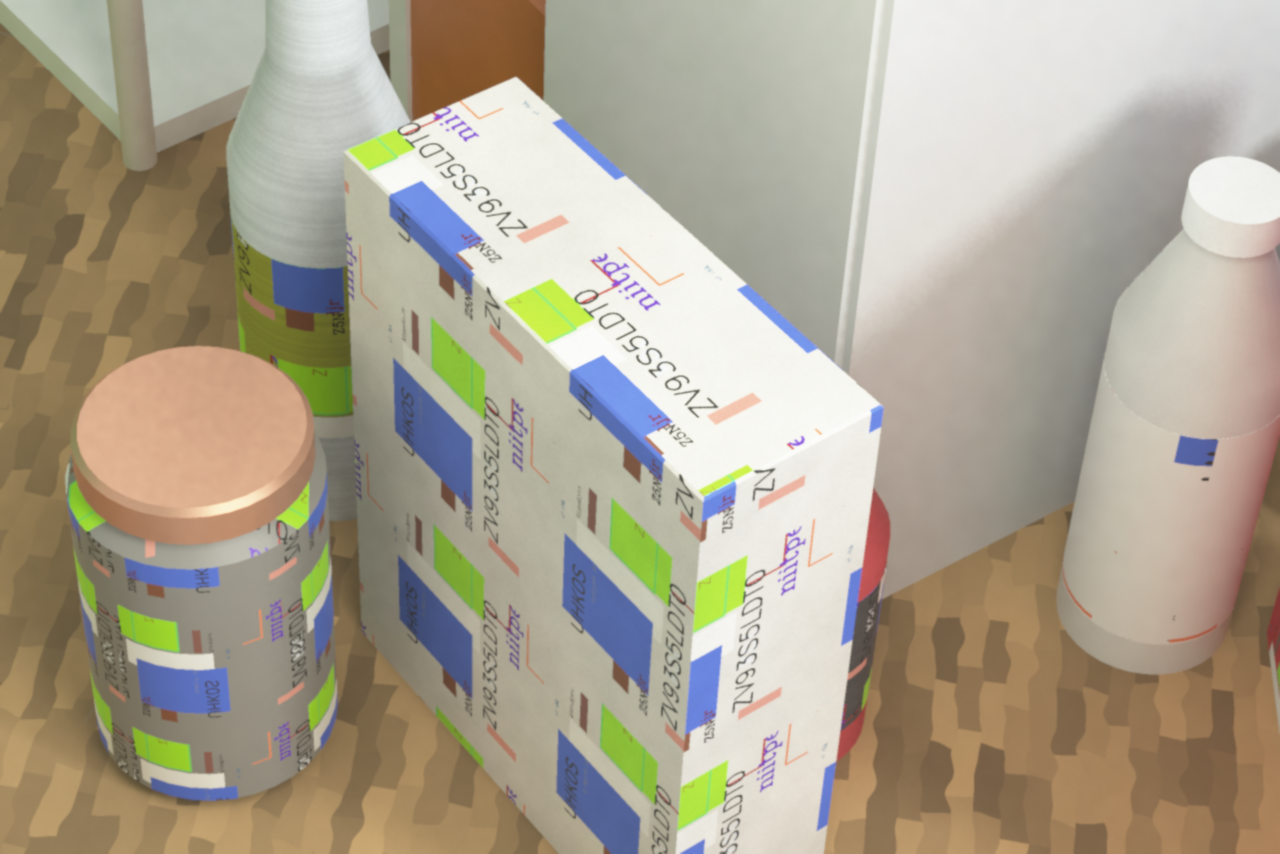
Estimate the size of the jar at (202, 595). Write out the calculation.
Real size ~ 14.3 cm
Opposite edges: (189, 347), (214, 800)
Apparent size = sqrt((214 - 189)**2 + (800 - 347)**2) = 454 px
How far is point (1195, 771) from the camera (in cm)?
97.1
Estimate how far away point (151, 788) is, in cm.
94.2
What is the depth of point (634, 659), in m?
0.835
